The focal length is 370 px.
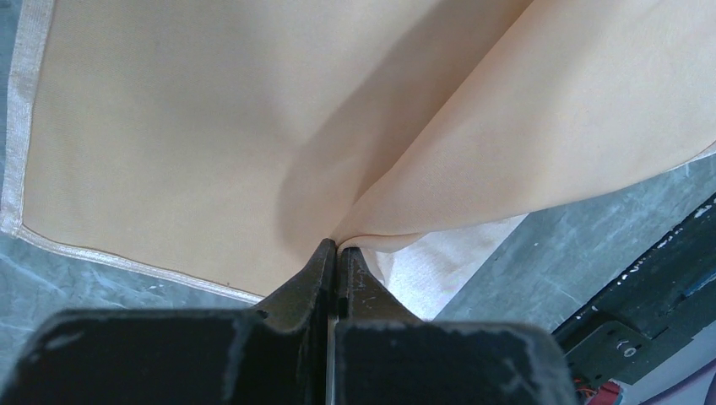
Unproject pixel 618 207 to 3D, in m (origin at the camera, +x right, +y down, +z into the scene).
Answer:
(0.162, 0.002, 0.224)

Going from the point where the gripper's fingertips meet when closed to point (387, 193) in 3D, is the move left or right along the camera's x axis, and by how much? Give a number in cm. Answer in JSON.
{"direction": "right", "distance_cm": 1.9}

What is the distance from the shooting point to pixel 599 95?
0.548 feet

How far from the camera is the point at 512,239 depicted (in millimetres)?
223

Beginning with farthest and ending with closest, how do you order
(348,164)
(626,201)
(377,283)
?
(626,201)
(348,164)
(377,283)

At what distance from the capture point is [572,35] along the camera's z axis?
151 millimetres

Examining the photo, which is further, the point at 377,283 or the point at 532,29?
the point at 532,29

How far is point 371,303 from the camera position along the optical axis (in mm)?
83

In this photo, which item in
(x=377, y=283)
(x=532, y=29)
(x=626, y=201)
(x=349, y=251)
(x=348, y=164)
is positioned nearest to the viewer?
(x=377, y=283)

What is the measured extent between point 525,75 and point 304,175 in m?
0.109

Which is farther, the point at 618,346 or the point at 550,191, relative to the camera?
the point at 618,346

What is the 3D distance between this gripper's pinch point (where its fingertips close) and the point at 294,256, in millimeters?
62

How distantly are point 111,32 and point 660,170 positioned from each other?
266mm

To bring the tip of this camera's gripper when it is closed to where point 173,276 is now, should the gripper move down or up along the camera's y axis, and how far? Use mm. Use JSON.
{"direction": "down", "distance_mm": 21}

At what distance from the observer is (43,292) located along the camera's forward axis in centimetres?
18.9

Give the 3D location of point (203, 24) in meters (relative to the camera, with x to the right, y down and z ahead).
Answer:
(-0.060, -0.070, 0.141)

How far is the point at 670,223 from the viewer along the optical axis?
23.8 cm

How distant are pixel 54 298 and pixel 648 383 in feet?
1.529

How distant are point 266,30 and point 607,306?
29.5 cm

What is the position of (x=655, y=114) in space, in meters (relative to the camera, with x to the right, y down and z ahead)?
(0.147, -0.045, 0.178)

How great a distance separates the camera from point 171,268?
0.194 m

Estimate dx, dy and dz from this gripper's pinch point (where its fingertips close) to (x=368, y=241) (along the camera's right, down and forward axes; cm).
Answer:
(1.1, -0.2, 0.7)

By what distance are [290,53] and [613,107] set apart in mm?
152

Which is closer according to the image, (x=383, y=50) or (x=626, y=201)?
(x=383, y=50)

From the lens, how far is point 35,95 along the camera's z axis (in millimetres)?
144

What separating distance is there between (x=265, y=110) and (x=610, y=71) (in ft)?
0.511

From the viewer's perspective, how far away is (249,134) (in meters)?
0.165
